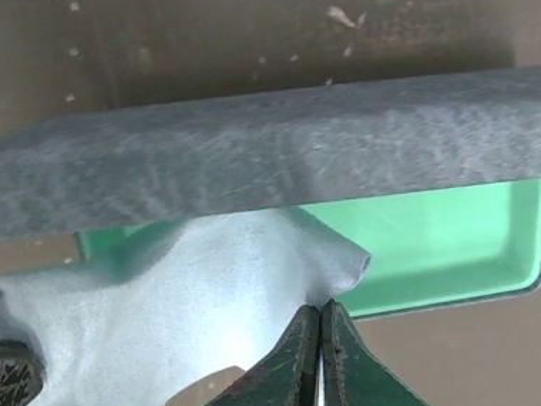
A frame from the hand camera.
distant one of the surface at [130, 275], the surface at [228, 94]:
the surface at [228, 94]
distant one of the surface at [513, 188], the surface at [292, 277]:
the surface at [513, 188]
point-to-point distance the surface at [228, 94]–the surface at [513, 188]:
4.3in
the surface at [247, 37] z distance from camera:
7.3in
the surface at [355, 217] camera distance:
8.0in
the surface at [106, 94] camera distance:
7.5in
